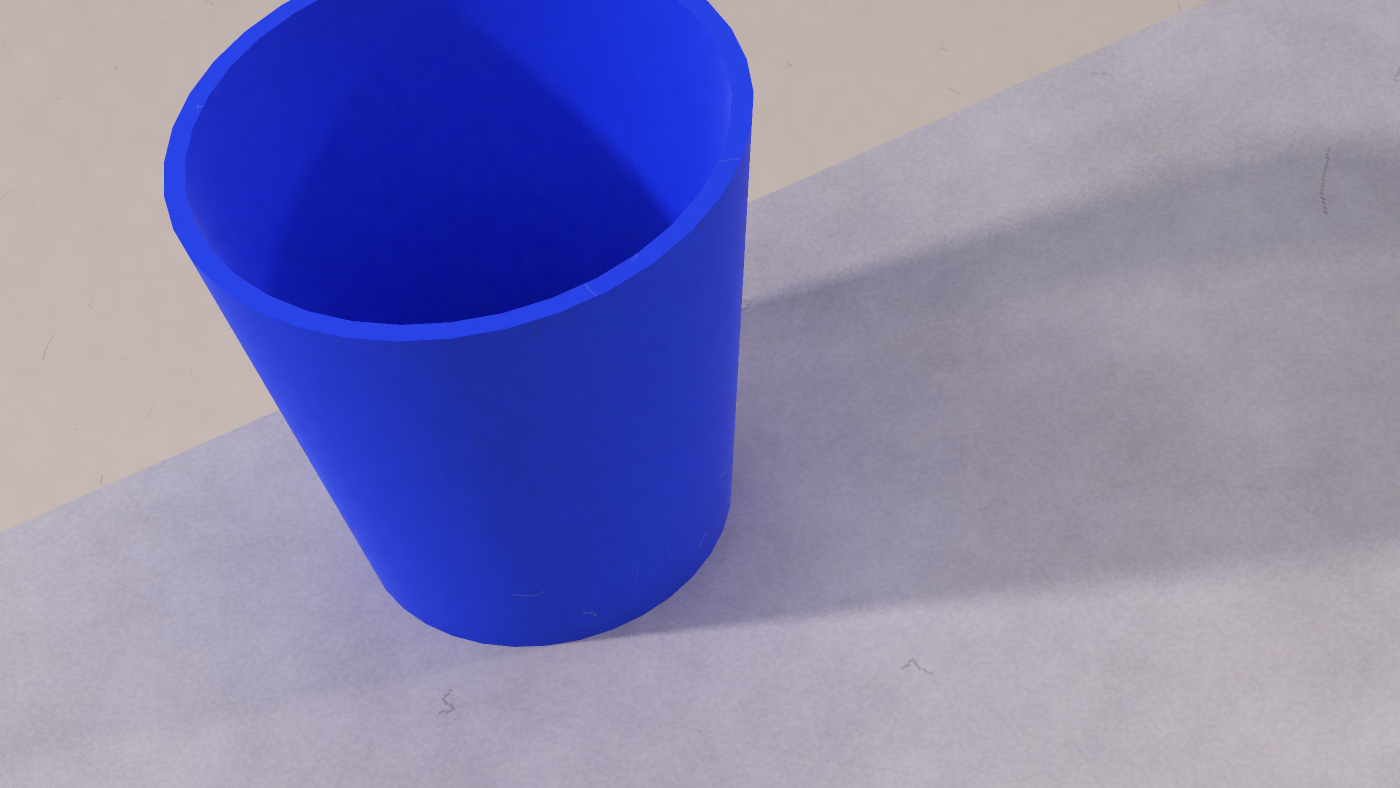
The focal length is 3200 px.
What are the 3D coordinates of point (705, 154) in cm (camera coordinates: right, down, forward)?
(0.1, -3.5, 46.1)

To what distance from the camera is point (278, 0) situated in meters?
1.63

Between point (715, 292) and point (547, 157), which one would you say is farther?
point (547, 157)

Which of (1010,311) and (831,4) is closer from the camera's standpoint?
(1010,311)

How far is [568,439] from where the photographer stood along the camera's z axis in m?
0.43

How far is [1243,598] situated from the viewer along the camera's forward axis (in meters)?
0.47

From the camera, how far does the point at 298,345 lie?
0.42m

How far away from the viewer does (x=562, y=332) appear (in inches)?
16.36

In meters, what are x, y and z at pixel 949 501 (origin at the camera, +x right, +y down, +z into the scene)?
(0.038, 0.016, 0.485)

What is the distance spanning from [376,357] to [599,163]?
0.257 ft

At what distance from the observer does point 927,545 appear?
1.573 feet

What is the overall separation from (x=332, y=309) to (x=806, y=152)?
102.7cm

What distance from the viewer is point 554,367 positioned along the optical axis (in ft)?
1.38

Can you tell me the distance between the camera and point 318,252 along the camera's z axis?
478mm

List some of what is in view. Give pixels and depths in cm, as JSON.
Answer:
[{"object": "cup", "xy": [474, 213], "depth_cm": 49.2}]

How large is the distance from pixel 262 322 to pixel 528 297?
0.285 feet

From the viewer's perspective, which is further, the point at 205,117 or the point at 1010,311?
the point at 1010,311
